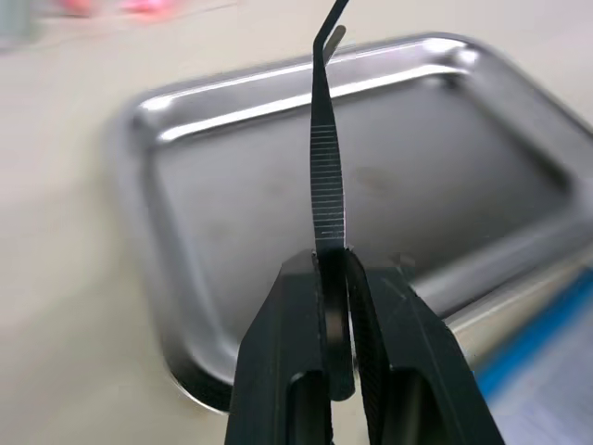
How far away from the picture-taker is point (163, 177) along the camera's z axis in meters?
0.22

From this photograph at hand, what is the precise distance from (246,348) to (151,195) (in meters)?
0.17

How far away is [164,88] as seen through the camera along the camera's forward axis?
268 millimetres

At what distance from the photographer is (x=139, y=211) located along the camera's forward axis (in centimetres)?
21.7

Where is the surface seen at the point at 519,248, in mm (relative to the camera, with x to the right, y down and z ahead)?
(132, 16, 214)

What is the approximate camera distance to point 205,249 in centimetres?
20.4

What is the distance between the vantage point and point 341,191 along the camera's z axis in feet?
0.32

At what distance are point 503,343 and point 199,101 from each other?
0.24 m

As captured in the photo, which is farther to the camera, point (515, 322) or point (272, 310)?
point (515, 322)

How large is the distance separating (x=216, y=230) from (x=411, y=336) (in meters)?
0.17

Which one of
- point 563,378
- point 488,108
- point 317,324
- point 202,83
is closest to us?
point 317,324

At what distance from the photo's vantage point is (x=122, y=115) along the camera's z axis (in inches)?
10.29

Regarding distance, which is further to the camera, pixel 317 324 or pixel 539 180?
pixel 539 180

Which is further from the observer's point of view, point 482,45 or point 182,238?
point 482,45

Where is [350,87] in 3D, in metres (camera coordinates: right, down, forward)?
(0.044, -0.110, 0.299)

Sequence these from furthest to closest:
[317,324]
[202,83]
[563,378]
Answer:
[202,83], [563,378], [317,324]

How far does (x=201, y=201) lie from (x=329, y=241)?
0.15 metres

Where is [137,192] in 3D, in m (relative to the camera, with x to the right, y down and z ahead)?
(-0.099, -0.018, 0.224)

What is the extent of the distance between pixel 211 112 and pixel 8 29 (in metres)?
0.20

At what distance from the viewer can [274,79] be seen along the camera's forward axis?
271mm

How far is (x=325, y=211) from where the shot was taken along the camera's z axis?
0.10 m

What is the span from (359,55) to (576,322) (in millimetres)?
234

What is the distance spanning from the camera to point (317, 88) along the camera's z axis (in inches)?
4.18
